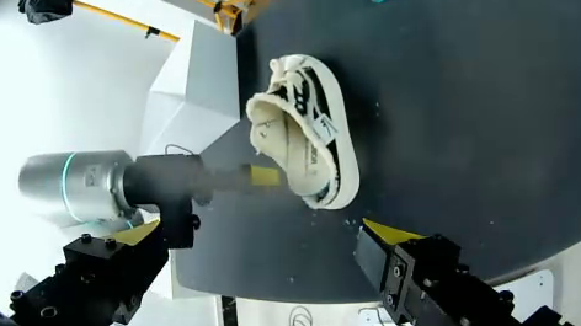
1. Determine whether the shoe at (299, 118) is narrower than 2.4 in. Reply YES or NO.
NO
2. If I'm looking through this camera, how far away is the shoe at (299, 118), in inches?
12.3 in
